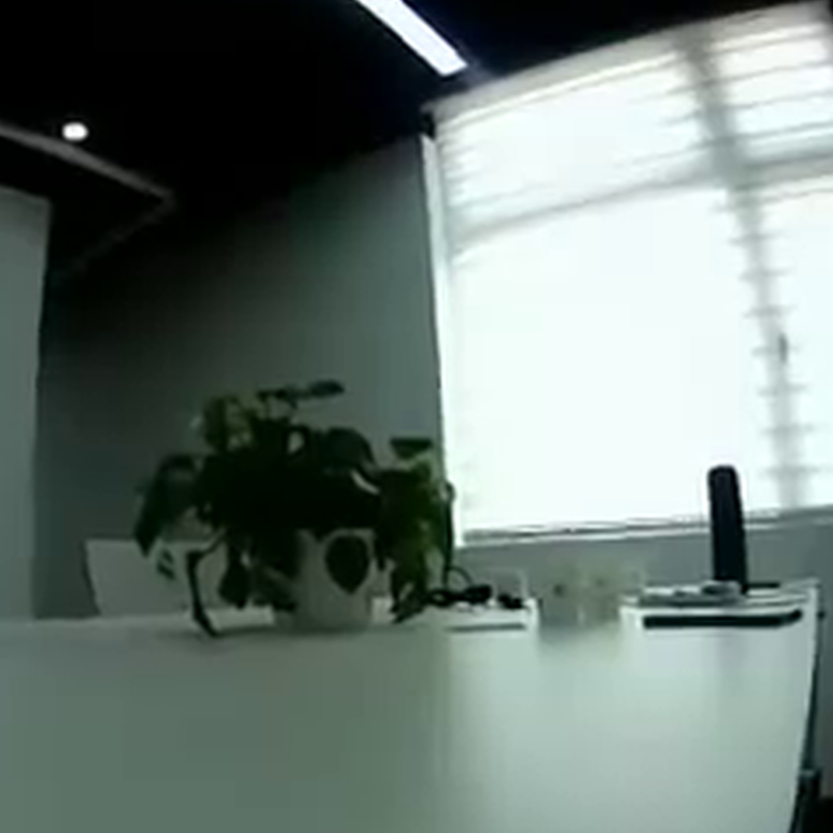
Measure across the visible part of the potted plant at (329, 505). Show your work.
True size: about 38.9 cm
Edge pixels: (141, 510), (449, 502)
Size in the image = sqrt((449 - 141)^2 + (510 - 502)^2) = 308 px
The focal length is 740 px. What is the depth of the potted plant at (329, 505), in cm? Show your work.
Depth = focal length * true size / size in the image = 740 * 38.9 / 308 = 93.5 cm
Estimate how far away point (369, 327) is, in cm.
280.4
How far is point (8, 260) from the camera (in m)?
3.023
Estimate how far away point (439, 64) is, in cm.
227.6
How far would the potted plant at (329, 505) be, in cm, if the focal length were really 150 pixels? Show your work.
Depth = focal length * true size / size in the image = 150 * 38.9 / 308 = 18.9 cm
